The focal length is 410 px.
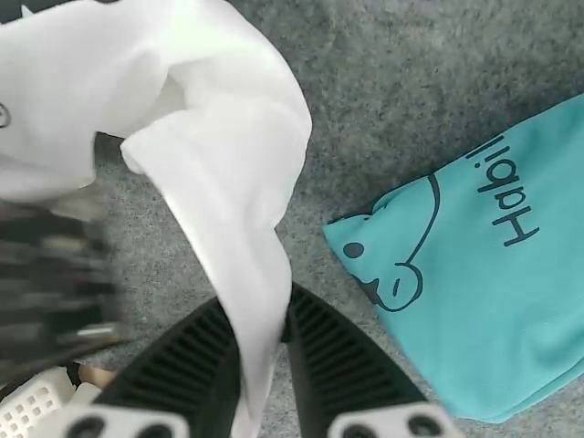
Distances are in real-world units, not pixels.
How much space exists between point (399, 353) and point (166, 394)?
0.204 metres

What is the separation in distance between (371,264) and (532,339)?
9.8cm

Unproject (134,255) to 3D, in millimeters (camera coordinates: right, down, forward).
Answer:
(-92, 20, 228)

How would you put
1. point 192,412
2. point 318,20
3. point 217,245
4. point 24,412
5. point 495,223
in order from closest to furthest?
point 192,412 < point 217,245 < point 318,20 < point 495,223 < point 24,412

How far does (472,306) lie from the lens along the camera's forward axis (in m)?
0.223

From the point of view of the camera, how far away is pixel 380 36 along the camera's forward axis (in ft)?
0.625

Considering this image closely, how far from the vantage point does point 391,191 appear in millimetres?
219

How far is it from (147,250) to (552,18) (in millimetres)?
232

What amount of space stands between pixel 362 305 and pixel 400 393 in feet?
0.536

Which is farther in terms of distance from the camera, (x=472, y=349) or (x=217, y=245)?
(x=472, y=349)

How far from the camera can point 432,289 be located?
8.77 inches

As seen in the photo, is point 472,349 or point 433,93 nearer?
point 433,93

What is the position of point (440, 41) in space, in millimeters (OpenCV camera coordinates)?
(65, -83, 192)

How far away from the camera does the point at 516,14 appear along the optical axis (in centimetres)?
18.9

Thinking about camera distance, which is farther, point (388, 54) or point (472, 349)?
point (472, 349)

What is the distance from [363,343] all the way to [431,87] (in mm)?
145

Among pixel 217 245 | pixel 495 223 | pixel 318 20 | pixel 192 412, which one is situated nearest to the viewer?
pixel 192 412

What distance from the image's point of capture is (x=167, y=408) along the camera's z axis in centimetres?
8.1

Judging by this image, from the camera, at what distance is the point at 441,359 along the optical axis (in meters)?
0.231

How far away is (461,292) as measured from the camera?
0.729 feet

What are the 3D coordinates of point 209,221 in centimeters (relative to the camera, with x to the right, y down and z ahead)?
(-2.6, 0.0, 11.6)

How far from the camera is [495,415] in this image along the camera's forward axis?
0.235 meters

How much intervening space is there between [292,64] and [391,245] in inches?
4.01
